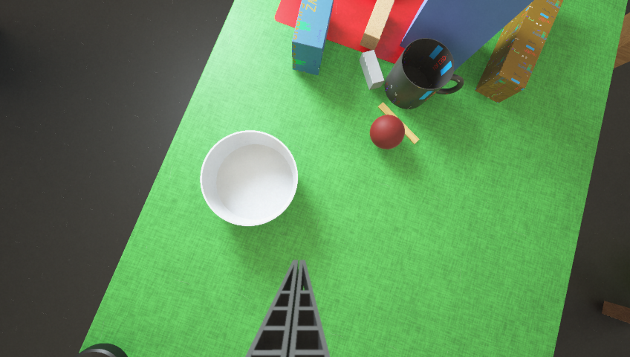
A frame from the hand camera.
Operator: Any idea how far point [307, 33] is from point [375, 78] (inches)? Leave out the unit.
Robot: 5.5
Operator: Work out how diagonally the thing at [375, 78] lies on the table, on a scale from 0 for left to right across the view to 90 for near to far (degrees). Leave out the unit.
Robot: 73
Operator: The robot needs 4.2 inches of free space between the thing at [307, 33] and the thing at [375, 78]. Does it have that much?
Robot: No.
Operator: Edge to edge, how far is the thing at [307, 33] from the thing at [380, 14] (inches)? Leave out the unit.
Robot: 2.5
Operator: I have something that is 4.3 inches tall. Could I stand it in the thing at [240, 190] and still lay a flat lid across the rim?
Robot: No.
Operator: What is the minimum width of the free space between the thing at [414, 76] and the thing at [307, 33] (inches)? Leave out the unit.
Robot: 4.8
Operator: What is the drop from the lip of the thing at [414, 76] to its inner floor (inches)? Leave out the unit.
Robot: 3.1
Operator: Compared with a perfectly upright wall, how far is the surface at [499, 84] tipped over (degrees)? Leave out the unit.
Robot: 0
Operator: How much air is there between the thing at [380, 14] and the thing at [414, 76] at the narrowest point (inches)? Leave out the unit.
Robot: 1.9
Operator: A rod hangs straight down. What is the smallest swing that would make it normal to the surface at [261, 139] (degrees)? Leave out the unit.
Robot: 84
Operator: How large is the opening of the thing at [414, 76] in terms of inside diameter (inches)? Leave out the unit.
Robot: 3.3
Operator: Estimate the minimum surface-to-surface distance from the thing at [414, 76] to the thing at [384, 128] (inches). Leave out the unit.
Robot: 1.4
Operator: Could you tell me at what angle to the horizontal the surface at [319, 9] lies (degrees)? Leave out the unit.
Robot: 0
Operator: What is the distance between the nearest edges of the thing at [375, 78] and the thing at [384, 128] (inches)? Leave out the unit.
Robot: 2.4
